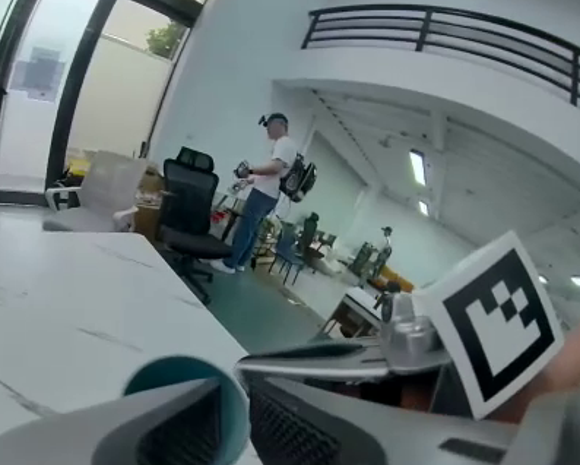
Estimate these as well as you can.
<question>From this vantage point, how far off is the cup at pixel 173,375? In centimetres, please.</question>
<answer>11.3 centimetres.</answer>
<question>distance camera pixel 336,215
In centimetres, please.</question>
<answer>552.5 centimetres.</answer>
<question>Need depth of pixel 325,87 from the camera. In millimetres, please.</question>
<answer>2628 millimetres.</answer>
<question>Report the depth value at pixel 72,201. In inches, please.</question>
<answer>47.7 inches.</answer>
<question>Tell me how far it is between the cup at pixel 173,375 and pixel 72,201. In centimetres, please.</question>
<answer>197.3 centimetres.</answer>
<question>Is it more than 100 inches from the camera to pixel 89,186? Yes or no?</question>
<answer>No.</answer>
